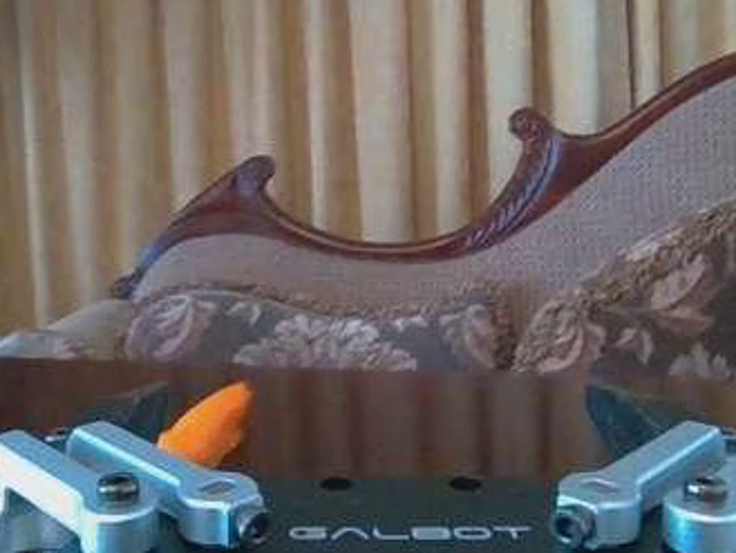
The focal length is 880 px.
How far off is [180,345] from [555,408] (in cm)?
115.2

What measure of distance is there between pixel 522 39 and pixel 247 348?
3.554 ft

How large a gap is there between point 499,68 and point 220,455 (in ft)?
6.130

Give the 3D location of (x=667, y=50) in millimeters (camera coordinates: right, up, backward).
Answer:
(732, 554, -2124)

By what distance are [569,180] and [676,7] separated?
2.336 feet

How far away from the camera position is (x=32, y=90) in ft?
8.007

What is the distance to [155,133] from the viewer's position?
2.424 meters

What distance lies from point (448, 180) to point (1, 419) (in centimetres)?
182.6

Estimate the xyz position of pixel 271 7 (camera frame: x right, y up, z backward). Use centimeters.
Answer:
(-25.5, 71.4, -227.2)

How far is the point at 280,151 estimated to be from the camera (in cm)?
233.4

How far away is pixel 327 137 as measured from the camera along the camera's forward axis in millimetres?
2312

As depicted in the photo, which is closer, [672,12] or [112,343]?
[112,343]

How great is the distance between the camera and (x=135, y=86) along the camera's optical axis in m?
2.402

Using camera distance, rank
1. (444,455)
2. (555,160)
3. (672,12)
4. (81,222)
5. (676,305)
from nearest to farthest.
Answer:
(444,455) < (676,305) < (555,160) < (672,12) < (81,222)

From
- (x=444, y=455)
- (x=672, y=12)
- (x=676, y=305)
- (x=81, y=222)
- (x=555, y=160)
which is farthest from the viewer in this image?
(x=81, y=222)

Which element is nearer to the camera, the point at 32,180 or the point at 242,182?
the point at 242,182

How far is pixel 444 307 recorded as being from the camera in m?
1.611

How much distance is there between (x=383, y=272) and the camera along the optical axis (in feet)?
5.758

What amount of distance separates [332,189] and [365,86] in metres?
0.288

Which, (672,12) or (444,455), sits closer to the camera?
(444,455)

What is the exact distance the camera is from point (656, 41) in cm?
211.8

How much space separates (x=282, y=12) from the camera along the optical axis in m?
2.277

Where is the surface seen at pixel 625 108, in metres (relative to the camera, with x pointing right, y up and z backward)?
(0.631, 0.414, -2.145)
